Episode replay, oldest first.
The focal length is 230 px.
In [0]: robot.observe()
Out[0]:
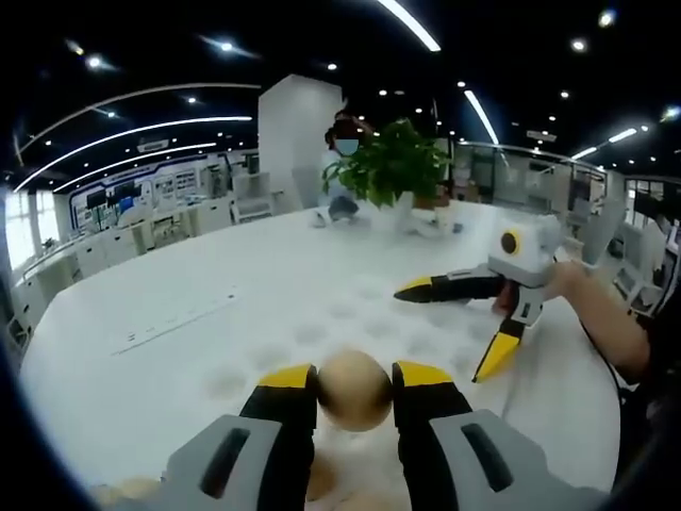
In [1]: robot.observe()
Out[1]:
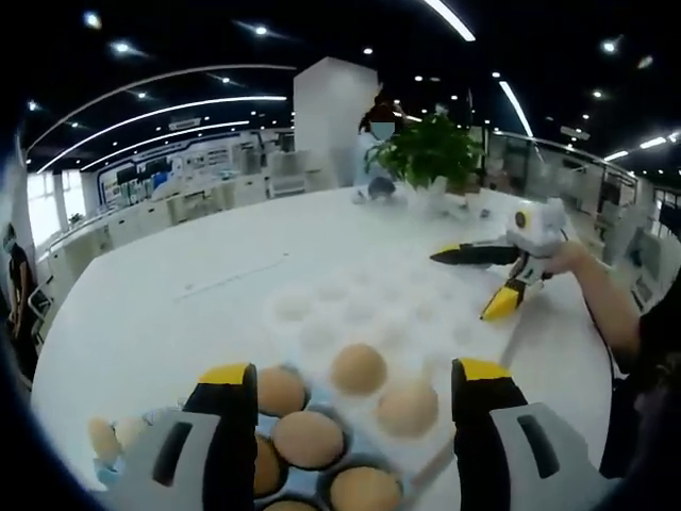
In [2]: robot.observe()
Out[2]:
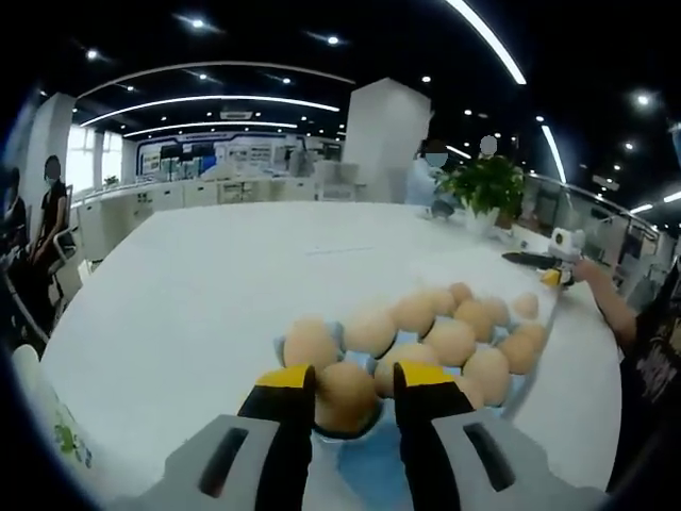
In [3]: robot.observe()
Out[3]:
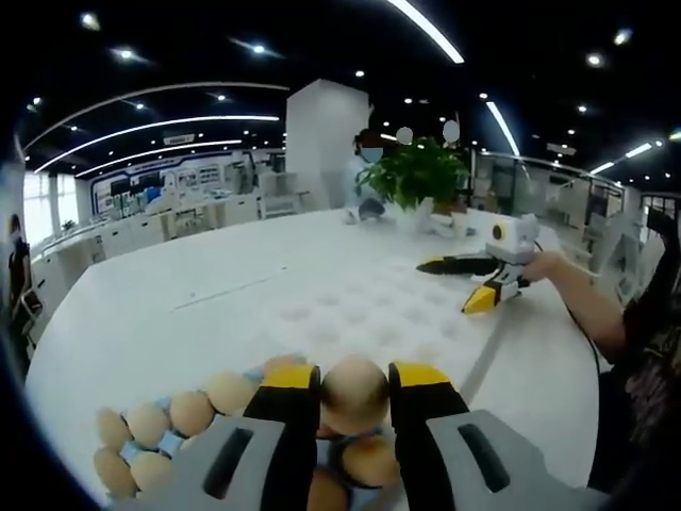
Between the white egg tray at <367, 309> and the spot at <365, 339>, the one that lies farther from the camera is the white egg tray at <367, 309>.
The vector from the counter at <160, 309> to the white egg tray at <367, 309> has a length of 14.2 inches.
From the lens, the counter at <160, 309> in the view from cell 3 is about 11.4 inches away.
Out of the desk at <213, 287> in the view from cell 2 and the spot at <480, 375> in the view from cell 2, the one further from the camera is the desk at <213, 287> in the view from cell 2.
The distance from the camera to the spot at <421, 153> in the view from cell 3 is 26.0 inches.
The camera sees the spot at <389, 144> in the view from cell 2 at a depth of 120.9 inches.
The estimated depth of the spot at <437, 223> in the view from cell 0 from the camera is 25.5 inches.
